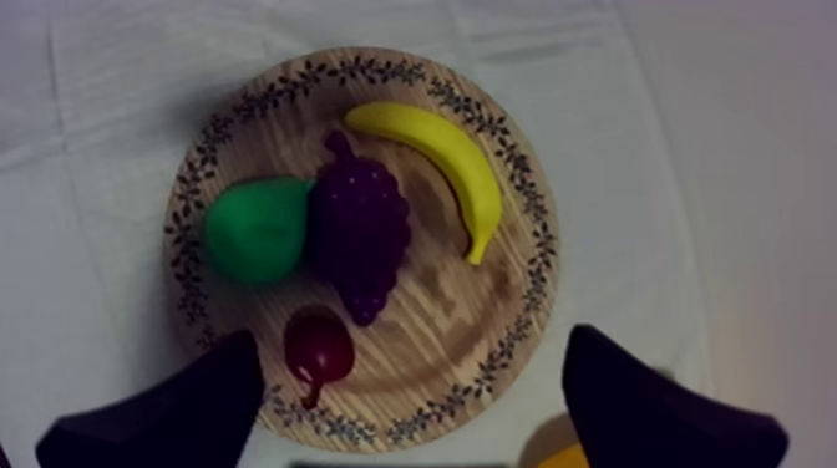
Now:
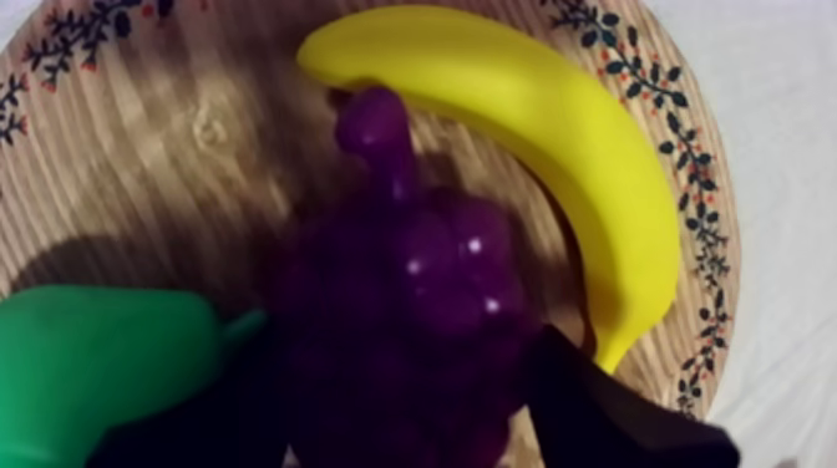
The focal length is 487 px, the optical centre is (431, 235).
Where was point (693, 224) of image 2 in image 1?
[519, 188]
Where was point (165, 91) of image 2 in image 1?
[292, 129]
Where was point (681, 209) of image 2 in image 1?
[511, 181]
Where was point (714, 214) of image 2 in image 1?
[532, 183]
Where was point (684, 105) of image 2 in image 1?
[507, 134]
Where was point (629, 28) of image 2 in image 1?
[476, 103]
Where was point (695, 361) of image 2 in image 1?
[536, 260]
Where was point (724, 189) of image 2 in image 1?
[536, 172]
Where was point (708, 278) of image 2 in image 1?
[534, 215]
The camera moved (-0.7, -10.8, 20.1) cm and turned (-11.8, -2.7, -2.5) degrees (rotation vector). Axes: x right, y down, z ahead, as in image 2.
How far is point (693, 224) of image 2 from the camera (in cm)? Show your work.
In image 1: (519, 188)
Lens distortion: too large to triangulate
Depth by eye ≈ 16.3 cm
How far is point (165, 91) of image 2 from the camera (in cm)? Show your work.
In image 1: (292, 129)
Lens distortion: too large to triangulate
Depth by eye ≈ 11.2 cm
